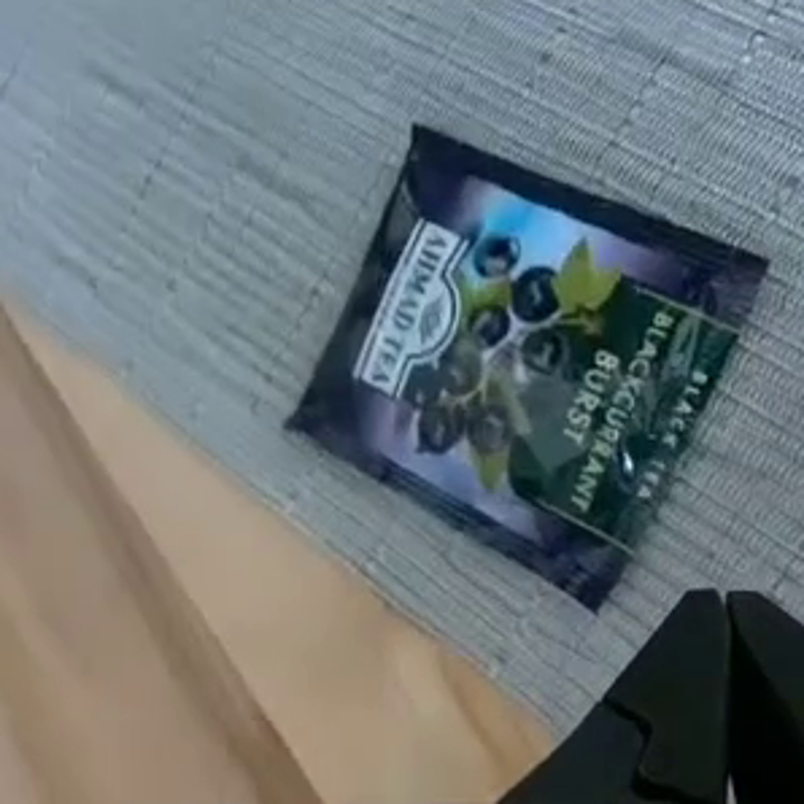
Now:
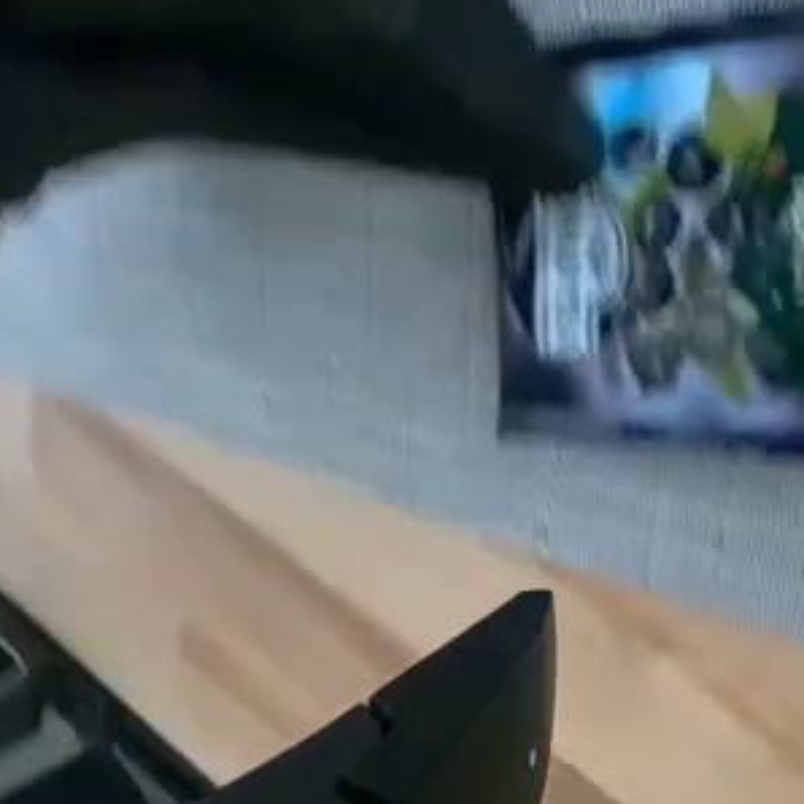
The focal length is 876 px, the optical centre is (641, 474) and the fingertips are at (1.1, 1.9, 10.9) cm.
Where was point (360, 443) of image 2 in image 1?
[165, 361]
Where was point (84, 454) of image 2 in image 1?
out of view
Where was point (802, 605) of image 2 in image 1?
[485, 641]
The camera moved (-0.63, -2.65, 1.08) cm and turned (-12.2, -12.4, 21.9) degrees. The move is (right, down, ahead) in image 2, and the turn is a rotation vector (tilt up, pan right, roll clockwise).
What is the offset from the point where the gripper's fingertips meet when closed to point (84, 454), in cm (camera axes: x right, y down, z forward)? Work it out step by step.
In image 1: out of view, so can't triangulate
Depth by eye: about 23.7 cm
Right of the camera = (x - centre x) * depth / focal length = (84 - 641) * 23.7 / 876 = -15.1 cm
Down from the camera = (y - centre y) * depth / focal length = (454 - 474) * 23.7 / 876 = -0.5 cm
From the fingertips = (right, down, depth) - fingertips = (-15.1, -0.5, 23.7) - (1.1, 1.9, 10.9) = (-16.2, -2.4, 12.8) cm
Would the fingertips close on that exact spot? no
